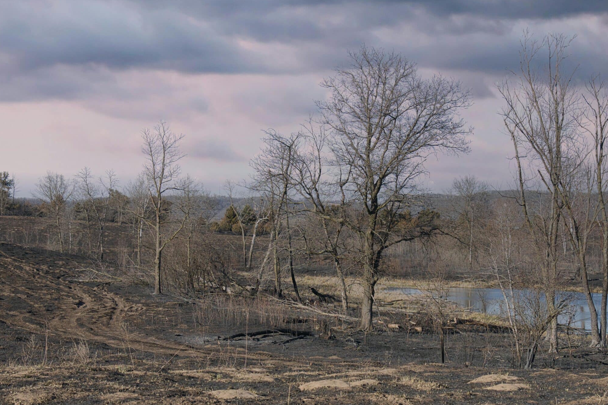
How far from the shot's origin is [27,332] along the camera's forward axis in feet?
69.2

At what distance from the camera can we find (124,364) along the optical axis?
1411 centimetres

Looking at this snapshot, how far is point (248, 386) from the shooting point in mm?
11566

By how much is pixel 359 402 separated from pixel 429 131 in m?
15.9

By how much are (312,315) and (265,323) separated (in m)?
3.35

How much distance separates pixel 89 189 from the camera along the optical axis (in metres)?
54.7

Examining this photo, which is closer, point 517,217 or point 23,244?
point 517,217

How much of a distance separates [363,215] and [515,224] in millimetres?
10679

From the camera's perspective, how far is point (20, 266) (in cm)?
3871

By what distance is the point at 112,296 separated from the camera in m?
32.6

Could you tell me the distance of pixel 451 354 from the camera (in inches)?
714

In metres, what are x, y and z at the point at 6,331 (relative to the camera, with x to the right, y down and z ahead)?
(-9.52, 4.20, 20.91)

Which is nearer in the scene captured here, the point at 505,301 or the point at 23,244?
the point at 505,301

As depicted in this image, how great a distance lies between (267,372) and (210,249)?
2184 centimetres

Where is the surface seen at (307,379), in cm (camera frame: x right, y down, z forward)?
(7, 359, 1256)

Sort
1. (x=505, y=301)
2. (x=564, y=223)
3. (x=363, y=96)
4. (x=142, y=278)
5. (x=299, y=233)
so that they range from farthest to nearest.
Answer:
(x=142, y=278) > (x=299, y=233) > (x=363, y=96) > (x=564, y=223) > (x=505, y=301)

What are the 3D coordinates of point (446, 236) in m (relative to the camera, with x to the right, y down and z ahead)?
(6.57, 1.58, 28.49)

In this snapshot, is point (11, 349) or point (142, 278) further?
point (142, 278)

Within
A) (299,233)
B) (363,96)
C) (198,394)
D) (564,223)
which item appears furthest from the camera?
(299,233)

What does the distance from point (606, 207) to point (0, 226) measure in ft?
216

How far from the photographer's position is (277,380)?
1232 centimetres

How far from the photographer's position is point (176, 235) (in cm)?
3374

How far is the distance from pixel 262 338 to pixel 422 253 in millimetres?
34451
